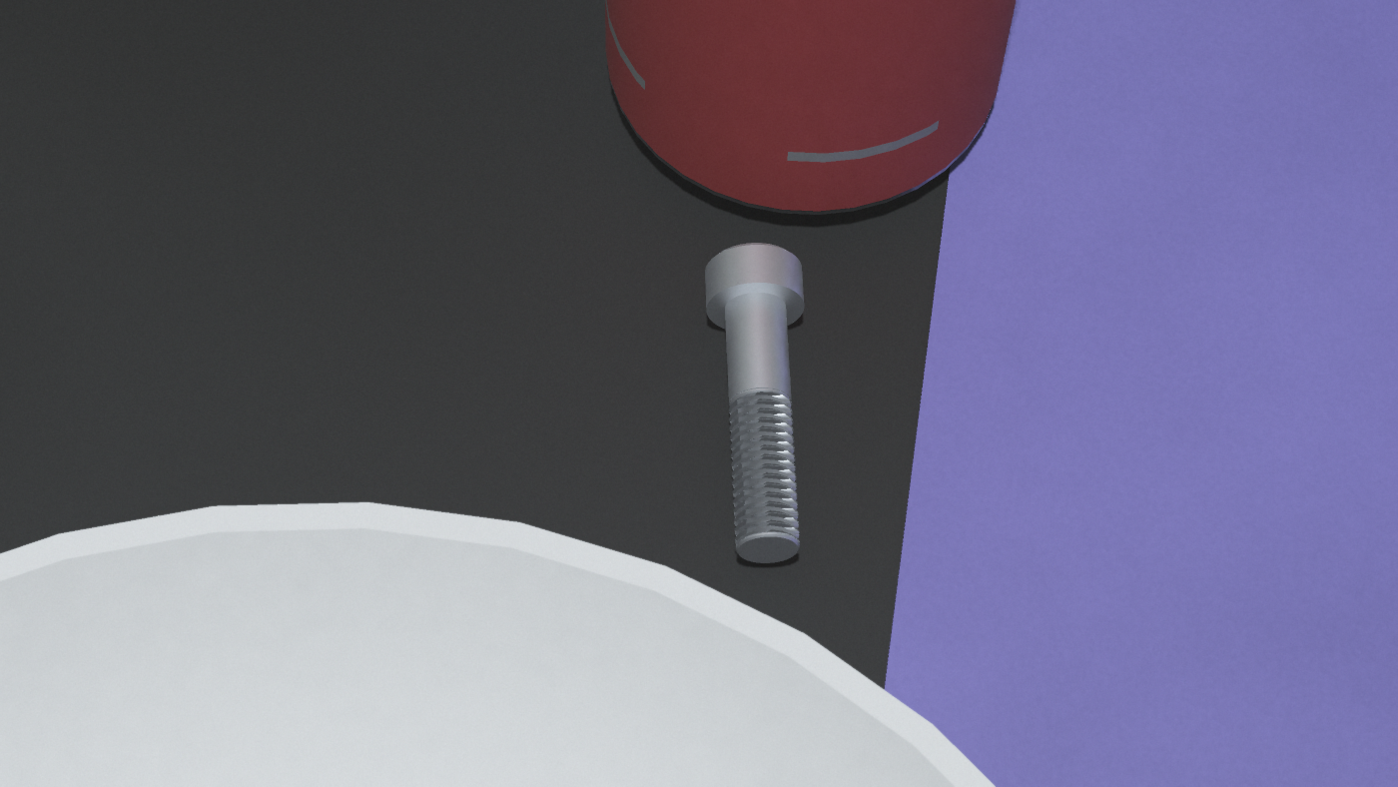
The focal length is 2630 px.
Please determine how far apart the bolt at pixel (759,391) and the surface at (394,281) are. Approximately 0.052 m.
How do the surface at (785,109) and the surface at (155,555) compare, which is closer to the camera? The surface at (155,555).
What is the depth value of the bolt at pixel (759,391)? Approximately 0.322 m.
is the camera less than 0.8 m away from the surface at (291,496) Yes.
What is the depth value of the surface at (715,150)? Approximately 0.333 m.
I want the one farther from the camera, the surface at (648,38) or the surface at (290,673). The surface at (648,38).
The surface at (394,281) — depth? Approximately 0.340 m.
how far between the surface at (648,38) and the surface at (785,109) Approximately 0.019 m.
